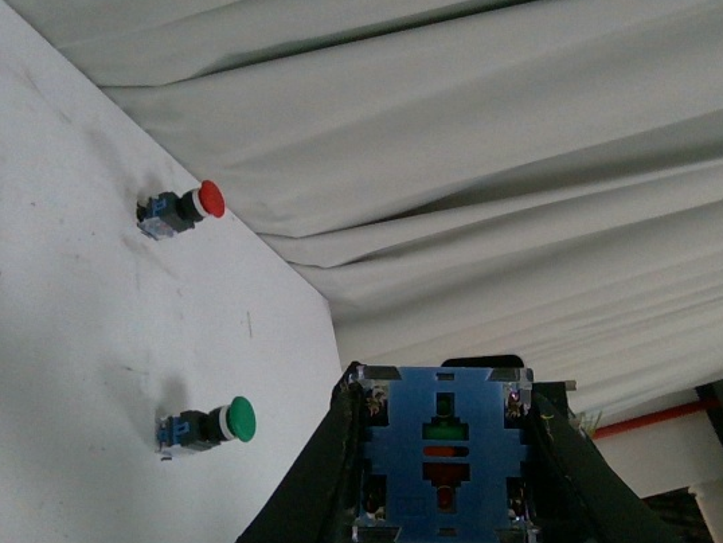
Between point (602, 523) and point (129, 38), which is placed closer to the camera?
point (602, 523)

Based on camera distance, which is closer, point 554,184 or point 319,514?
point 319,514

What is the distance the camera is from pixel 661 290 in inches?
44.79

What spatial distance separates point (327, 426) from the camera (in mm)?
85

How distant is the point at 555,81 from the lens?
572 mm

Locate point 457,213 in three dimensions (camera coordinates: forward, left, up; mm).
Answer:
(778, -141, 85)

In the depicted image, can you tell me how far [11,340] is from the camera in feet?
1.12

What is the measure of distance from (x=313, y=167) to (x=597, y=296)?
0.73 m

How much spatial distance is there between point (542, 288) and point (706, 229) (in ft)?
1.03

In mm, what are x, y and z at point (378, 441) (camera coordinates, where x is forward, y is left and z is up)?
(89, -3, -28)

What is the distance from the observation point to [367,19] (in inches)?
17.97

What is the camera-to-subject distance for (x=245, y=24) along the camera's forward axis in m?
0.45

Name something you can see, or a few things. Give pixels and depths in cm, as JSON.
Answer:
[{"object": "green button", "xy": [211, 424], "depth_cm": 43.2}, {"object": "red button", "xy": [184, 209], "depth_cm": 50.5}]

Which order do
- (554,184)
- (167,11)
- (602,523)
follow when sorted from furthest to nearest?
(554,184)
(167,11)
(602,523)

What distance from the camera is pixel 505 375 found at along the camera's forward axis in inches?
3.55

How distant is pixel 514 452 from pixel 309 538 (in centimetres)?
3.8

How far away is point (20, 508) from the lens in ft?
1.02

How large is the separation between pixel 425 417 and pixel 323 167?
0.59 metres
